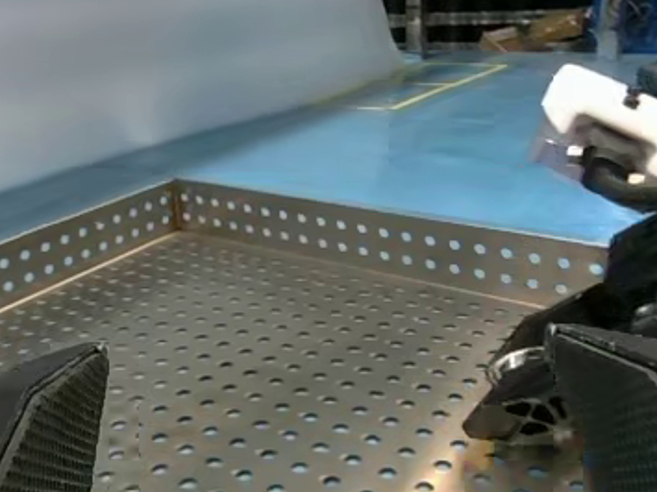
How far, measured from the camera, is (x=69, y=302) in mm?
410

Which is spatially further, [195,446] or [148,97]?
[148,97]

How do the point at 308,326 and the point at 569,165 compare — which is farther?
the point at 308,326

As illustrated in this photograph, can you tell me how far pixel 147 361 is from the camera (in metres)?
0.35

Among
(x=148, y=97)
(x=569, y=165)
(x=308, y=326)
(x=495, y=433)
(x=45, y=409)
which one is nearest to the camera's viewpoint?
(x=45, y=409)

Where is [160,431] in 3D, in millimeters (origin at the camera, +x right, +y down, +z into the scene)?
(-70, 77, 294)

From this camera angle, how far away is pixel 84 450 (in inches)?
3.59

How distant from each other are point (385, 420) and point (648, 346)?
0.22 metres

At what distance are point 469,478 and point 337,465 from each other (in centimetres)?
4.8

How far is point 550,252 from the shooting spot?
0.39 meters

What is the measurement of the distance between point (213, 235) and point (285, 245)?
6.0 cm

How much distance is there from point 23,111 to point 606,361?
67.8 cm

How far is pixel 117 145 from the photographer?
30.72 inches

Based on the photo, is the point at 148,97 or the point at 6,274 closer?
the point at 6,274

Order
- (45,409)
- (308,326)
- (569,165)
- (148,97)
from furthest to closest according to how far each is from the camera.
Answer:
(148,97) > (308,326) > (569,165) > (45,409)

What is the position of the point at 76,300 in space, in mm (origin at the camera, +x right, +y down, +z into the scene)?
(-147, 32, 413)

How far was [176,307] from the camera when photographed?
0.40 meters

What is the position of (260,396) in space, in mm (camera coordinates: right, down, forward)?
(-31, 67, 319)

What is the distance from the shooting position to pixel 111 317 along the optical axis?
392mm

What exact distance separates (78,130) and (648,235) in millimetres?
619

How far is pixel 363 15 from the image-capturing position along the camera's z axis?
1140mm

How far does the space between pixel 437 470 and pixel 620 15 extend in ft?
3.47

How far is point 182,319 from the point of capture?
0.39 m
